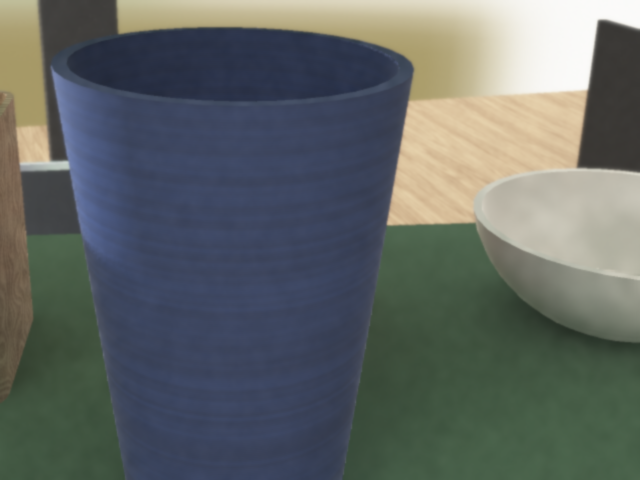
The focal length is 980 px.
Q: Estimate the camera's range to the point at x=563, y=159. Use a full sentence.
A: Looking through the camera, the point at x=563, y=159 is about 5016mm away.
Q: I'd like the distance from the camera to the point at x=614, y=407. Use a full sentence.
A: The distance from the camera to the point at x=614, y=407 is 286mm.
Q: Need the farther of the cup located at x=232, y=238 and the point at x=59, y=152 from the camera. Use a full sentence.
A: Of the cup located at x=232, y=238 and the point at x=59, y=152, the one farther from the camera is the point at x=59, y=152.
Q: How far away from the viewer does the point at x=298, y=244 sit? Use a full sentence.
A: The camera is separated from the point at x=298, y=244 by 185mm.
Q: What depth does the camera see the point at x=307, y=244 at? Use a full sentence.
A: The z-distance from the camera to the point at x=307, y=244 is 186mm.
